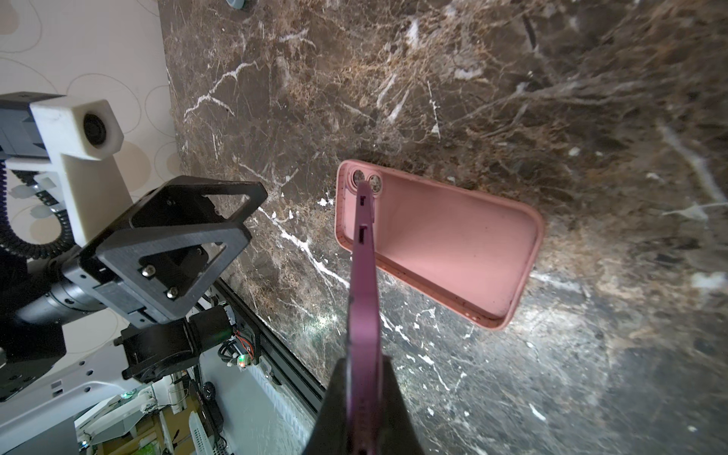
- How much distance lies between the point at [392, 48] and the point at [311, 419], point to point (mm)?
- 401 mm
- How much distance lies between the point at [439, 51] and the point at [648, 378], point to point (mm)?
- 190 mm
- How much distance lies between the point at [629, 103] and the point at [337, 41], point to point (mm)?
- 189 mm
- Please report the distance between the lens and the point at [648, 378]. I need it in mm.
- 117 mm
